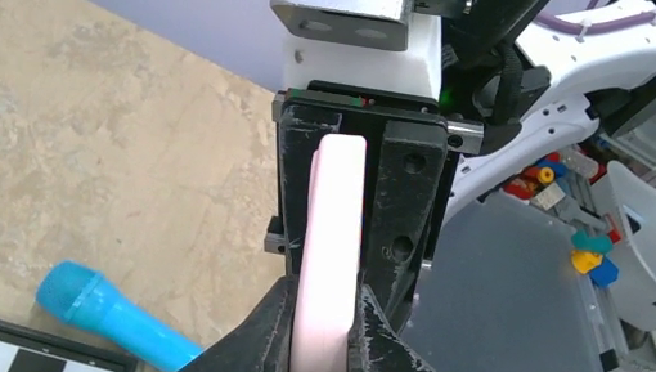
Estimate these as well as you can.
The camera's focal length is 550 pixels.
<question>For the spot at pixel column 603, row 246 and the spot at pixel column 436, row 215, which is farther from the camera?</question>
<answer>the spot at pixel column 603, row 246</answer>
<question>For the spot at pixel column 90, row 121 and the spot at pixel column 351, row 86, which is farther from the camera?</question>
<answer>the spot at pixel column 90, row 121</answer>
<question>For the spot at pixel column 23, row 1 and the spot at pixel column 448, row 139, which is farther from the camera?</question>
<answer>the spot at pixel column 23, row 1</answer>
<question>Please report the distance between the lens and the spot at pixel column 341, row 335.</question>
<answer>~0.107 meters</answer>
